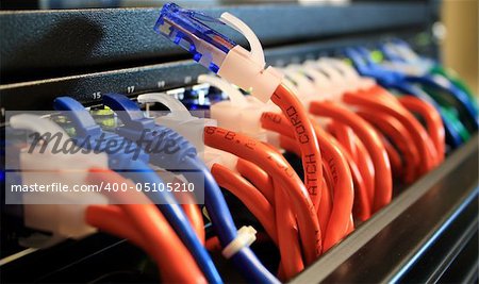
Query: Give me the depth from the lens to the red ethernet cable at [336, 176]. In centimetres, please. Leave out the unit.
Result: 26.4
